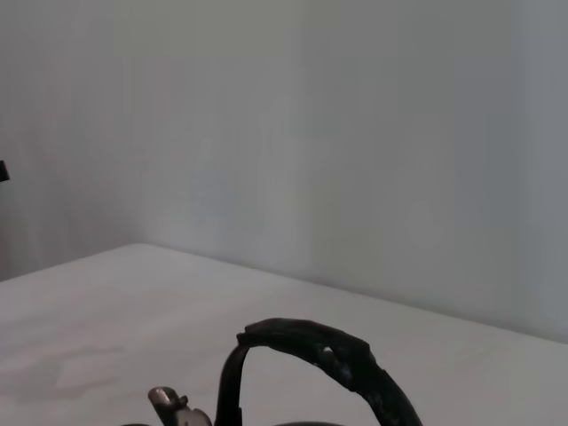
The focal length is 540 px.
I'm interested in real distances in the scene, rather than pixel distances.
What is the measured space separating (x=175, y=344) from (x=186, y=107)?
15.46 inches

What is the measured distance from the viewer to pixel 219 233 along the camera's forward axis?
85.8 centimetres

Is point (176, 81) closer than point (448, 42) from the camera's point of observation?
No

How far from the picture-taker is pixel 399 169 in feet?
1.97

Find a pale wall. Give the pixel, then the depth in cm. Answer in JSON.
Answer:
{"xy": [355, 133], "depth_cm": 62.7}

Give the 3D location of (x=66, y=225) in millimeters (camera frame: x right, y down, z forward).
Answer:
(-528, 27, 1278)

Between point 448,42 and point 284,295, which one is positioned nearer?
point 448,42

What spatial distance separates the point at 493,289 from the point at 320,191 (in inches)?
9.38

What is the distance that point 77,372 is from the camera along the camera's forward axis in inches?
21.51

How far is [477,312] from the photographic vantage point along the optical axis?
0.58m

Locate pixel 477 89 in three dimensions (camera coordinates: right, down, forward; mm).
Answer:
(178, -119, 515)

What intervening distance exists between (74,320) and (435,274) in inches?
17.44

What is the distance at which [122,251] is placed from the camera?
0.98 metres

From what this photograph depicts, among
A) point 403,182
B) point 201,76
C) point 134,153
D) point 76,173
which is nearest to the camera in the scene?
point 403,182

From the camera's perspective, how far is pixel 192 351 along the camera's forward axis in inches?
22.19

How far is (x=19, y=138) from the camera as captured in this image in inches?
51.77

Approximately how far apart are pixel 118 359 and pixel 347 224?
306mm

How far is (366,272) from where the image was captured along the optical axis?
670mm
